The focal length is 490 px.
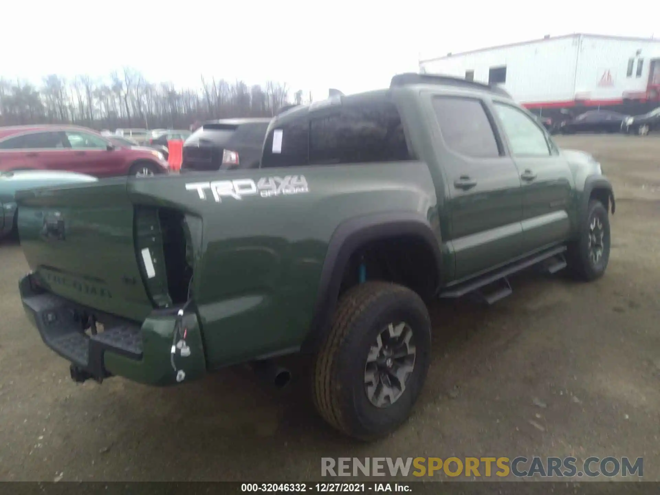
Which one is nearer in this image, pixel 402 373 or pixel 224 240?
pixel 224 240

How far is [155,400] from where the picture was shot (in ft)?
10.0

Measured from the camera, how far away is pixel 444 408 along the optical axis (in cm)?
289

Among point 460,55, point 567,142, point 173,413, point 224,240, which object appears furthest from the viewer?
point 460,55

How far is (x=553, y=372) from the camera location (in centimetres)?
325

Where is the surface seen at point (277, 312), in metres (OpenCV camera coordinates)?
(-0.23, 0.29, 2.13)

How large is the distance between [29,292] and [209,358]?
154 centimetres

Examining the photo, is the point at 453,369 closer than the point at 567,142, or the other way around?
the point at 453,369

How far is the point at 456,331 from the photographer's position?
3969mm

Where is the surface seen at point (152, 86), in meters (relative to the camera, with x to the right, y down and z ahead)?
(-16.49, -14.89, 44.97)

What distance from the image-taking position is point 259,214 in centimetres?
205

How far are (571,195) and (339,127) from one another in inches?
90.4

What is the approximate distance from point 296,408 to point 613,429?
5.81 ft

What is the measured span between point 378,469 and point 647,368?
82.9 inches

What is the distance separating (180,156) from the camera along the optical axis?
9523 mm

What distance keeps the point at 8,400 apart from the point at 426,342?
2.63 metres

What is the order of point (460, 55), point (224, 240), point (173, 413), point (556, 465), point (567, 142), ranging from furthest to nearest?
point (460, 55) → point (567, 142) → point (173, 413) → point (556, 465) → point (224, 240)

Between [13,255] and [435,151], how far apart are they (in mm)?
5826

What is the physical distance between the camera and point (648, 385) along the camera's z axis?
3064 millimetres

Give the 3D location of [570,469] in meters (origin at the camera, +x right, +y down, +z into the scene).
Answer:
(1.17, 1.08, 2.37)

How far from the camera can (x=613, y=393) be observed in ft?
9.80

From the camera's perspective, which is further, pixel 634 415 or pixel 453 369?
pixel 453 369

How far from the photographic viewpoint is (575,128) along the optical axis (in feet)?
85.0
